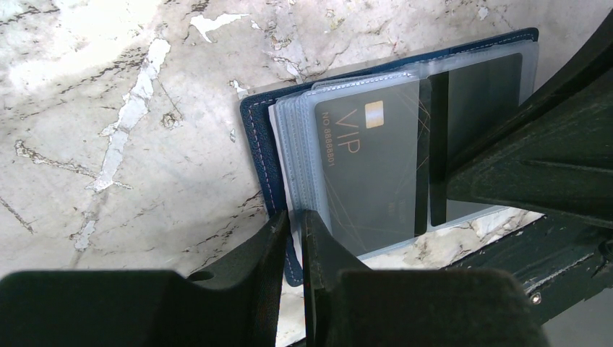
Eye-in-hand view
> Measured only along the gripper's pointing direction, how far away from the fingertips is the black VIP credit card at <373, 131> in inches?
1.0 inches.
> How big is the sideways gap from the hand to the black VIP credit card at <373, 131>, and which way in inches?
1.4 inches right.
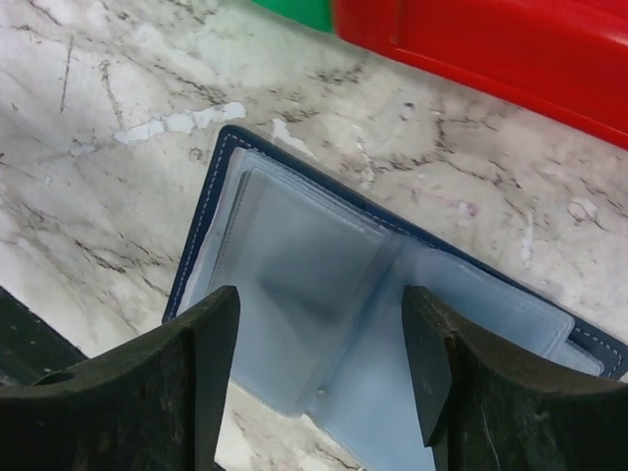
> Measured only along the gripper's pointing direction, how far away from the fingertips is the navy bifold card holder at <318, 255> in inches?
0.7 inches.
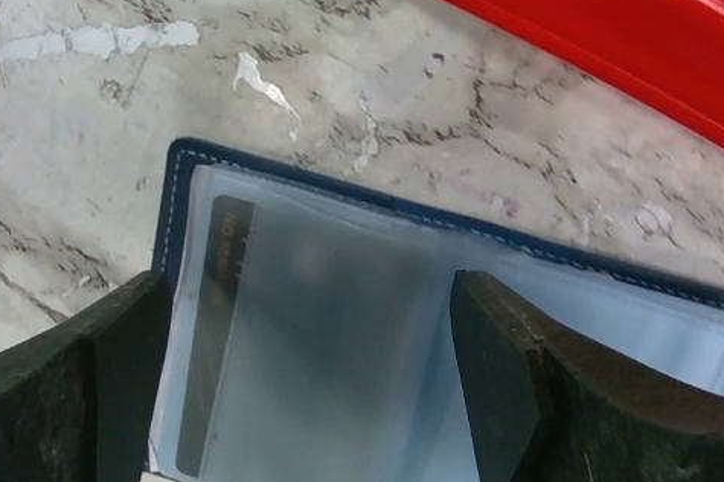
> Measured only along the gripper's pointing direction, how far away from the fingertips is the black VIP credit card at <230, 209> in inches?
0.8 inches.
